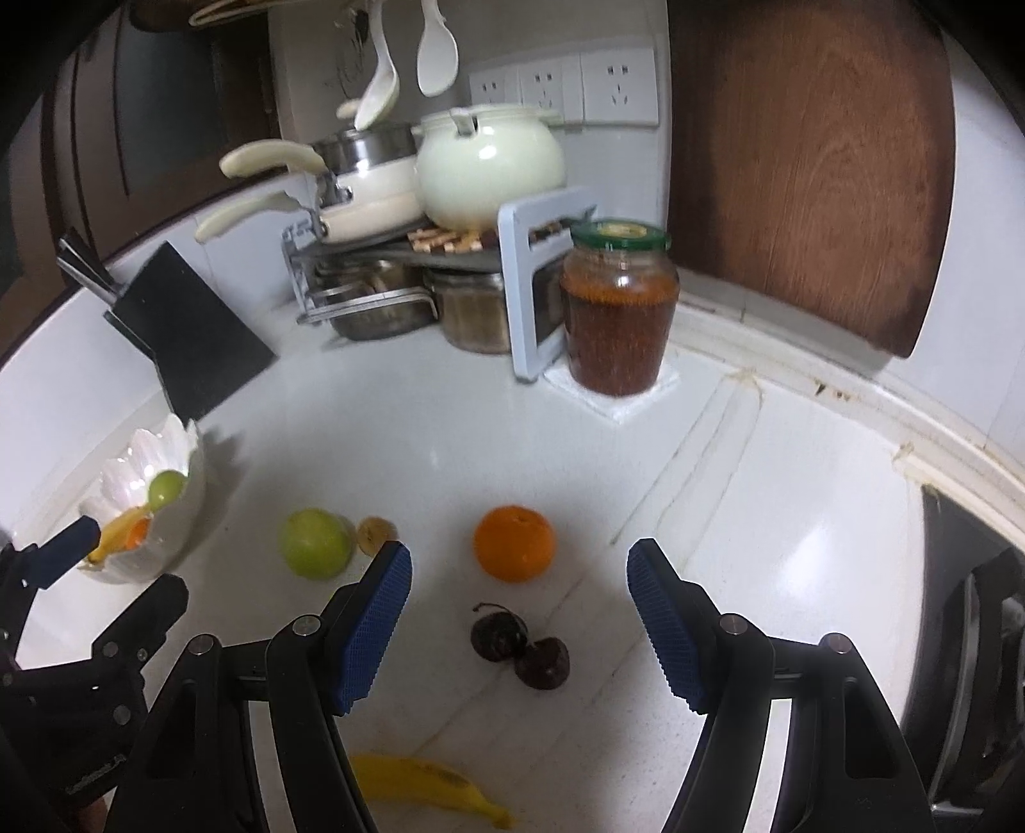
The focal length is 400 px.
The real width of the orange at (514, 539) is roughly 1.8 in.
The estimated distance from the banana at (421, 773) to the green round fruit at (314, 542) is 5.9 in.
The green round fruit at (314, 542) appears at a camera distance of 8.5 in.
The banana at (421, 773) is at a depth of 5.0 in.
